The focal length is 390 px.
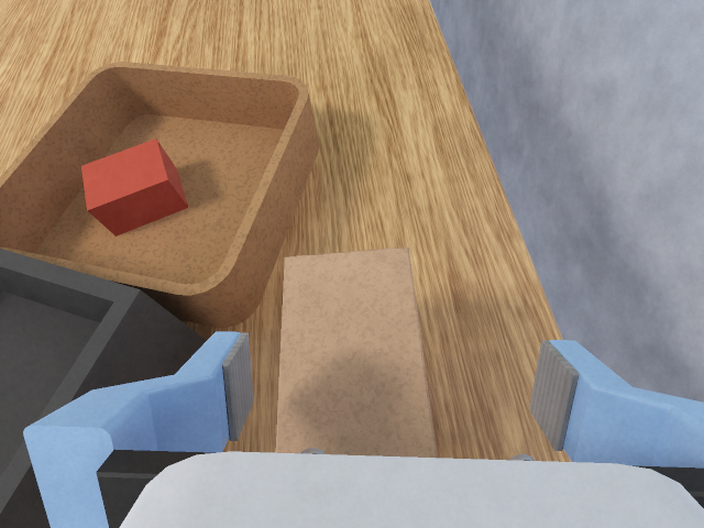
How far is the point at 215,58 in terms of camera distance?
1.125 ft

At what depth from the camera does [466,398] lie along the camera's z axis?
18.9 cm

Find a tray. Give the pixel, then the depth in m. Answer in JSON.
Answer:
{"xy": [212, 169], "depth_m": 0.273}

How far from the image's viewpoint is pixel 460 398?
189 mm

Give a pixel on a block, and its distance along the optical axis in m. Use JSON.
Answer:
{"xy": [133, 187], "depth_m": 0.234}

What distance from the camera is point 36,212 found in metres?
0.248

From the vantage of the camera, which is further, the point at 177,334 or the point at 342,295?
the point at 177,334

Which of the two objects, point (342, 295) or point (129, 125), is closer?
point (342, 295)

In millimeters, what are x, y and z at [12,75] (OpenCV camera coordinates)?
(-310, -172, 357)

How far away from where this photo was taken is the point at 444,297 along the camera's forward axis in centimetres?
21.6

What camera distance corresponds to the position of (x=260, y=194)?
8.10 inches

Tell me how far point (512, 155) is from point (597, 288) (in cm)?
30.4

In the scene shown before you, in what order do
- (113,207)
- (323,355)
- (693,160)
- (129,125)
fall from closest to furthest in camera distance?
(323,355) → (113,207) → (129,125) → (693,160)

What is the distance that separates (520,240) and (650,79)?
0.931 feet

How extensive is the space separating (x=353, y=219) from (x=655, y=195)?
13.05 inches

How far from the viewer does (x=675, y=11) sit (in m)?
0.335

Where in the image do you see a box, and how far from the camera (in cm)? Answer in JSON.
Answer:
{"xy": [352, 358], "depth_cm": 13.7}

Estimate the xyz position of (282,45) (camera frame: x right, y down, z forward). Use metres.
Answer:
(-0.062, -0.192, 0.344)

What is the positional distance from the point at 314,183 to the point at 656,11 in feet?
1.182

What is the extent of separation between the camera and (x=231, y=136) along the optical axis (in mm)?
288
